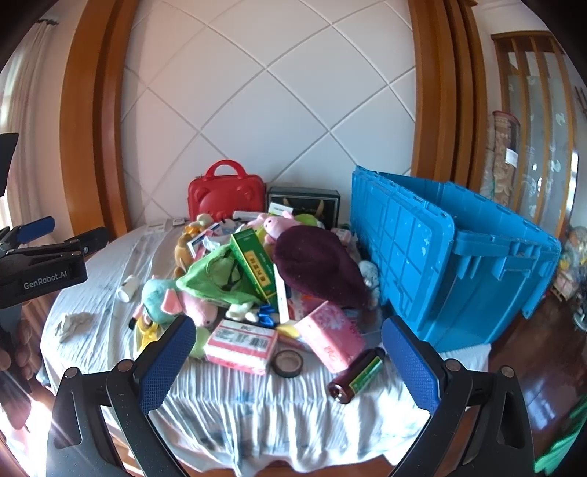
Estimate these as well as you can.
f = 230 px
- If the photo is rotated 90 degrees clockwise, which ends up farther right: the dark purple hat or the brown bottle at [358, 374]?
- the dark purple hat
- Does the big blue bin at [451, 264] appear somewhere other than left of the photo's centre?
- yes
